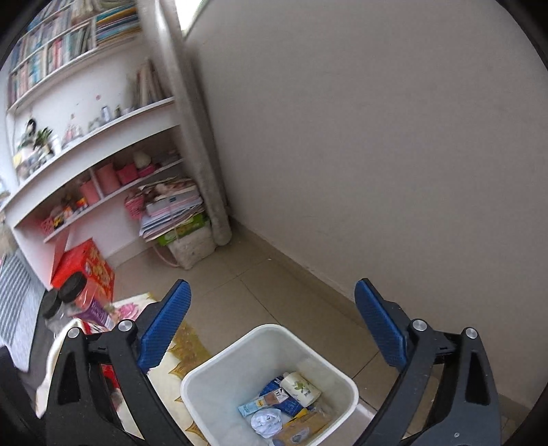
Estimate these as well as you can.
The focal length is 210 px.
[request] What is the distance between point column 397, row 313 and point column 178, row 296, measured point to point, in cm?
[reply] 10cm
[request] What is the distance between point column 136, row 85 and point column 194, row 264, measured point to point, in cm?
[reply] 96cm
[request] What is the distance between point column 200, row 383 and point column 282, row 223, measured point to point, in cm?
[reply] 53cm
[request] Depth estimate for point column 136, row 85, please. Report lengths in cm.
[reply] 71cm
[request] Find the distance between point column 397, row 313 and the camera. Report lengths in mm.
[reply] 74mm
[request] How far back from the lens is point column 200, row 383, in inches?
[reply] 11in
